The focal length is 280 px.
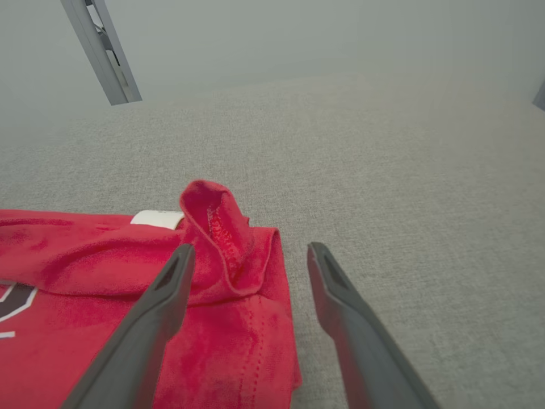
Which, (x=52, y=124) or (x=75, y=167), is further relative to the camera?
(x=52, y=124)

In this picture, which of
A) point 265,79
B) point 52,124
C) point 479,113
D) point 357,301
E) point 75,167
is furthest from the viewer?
point 265,79

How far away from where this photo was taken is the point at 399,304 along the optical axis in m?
0.138

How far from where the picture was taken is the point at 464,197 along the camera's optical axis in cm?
18.9

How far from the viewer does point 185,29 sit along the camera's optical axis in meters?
0.555

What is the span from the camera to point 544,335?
5.02 inches

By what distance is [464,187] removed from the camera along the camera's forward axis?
196 millimetres

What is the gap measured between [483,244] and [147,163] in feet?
0.771

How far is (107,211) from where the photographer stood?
185 mm

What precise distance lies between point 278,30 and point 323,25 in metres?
0.088

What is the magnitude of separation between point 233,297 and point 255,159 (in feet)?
0.420

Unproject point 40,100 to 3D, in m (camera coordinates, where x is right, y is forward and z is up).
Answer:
(-0.523, 0.596, 0.236)

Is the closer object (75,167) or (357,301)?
(357,301)

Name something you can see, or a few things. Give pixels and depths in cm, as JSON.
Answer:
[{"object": "white tag", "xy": [158, 218], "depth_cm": 14.7}]

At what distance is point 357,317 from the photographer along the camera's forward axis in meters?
0.073

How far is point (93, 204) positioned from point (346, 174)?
0.600ft

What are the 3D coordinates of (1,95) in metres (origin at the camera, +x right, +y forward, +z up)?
(-0.603, 0.574, 0.246)

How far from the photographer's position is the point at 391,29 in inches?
23.39
